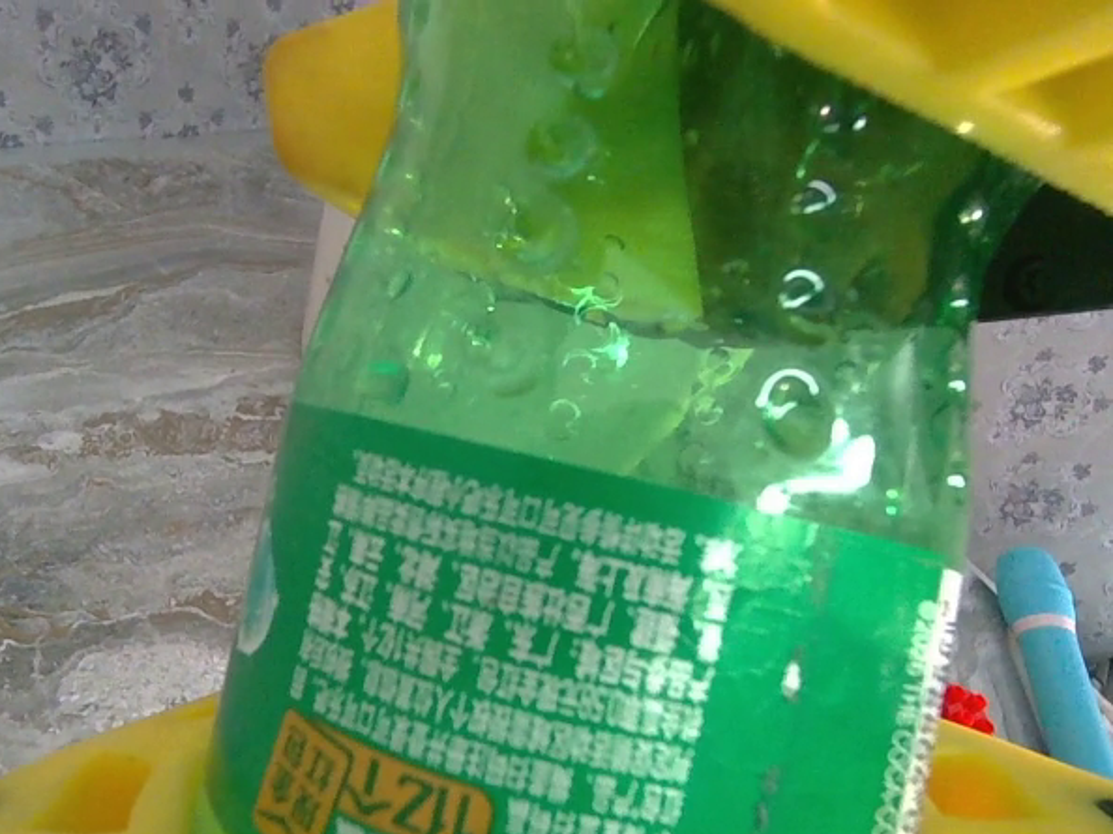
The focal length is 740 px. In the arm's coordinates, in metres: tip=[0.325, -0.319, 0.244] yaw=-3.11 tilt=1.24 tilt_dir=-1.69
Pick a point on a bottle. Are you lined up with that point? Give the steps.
Bottle: at (594, 632)
Going straight down, the gripper lands at: (532, 727)
Error right in the image ≈ -0.016 m (measured parallel to the ground, though from here the point appears right of the landing spot)
Error up in the image ≈ -0.014 m (measured parallel to the ground, though from here the point appears above the landing spot)
Image right, in the arm's axes = (cos(yaw), sin(yaw)) = (cos(-3.11), sin(-3.11)) = (-1.000, -0.032)
Image up, in the arm's axes = (-sin(yaw), cos(yaw)) = (0.032, -1.000)
Move = error right × image right + error up × image up = -0.016 × (-1.000, -0.032) + (-0.014) × (0.032, -1.000) = (0.016, 0.015) m
New position = tip + move = (0.325, -0.319) + (0.016, 0.015) = (0.341, -0.304) m
Length of the move = √(0.016² + 0.015²) = 0.022 m
Lined up (within 0.02 m)? 0.022 ≥ 0.02, so no
